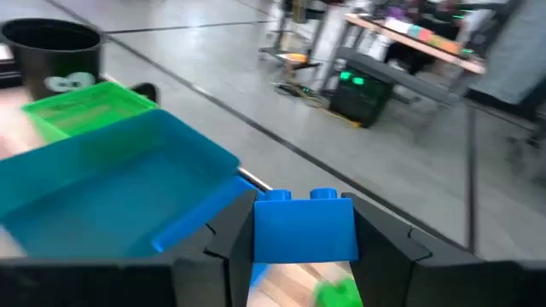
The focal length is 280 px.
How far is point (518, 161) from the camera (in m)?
2.942
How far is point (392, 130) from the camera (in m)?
2.895
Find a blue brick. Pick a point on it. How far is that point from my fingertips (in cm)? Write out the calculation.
Where the fingertips would meet: pixel (300, 202), depth ≈ 10.9 cm
Blue brick: pixel (304, 227), depth ≈ 8.7 cm
Ahead = object depth - fingertip depth = 8.7 - 10.9 = -2.2 cm
Right of the fingertips ≈ -0.1 cm
Down from the fingertips ≈ 0.4 cm
Total distance = √(ahead² + right² + down²) = √((-2.2)² + (-0.1)² + 0.4²) = 2.2 cm
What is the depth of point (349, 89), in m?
2.773
